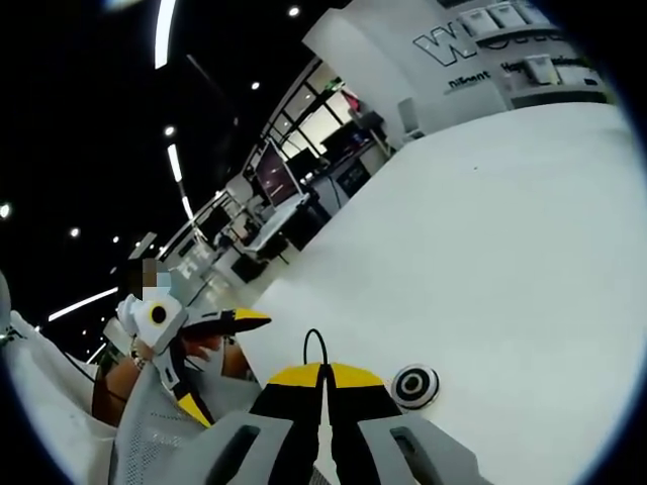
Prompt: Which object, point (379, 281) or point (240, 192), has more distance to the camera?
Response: Point (240, 192).

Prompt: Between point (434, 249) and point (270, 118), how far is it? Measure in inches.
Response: 178.0 inches.

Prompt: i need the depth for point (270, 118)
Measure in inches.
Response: 141.3 inches.

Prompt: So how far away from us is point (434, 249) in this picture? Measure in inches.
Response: 11.5 inches.

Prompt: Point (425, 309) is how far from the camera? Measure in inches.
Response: 8.9 inches.

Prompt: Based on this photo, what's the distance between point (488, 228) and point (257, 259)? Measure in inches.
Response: 149.7 inches.

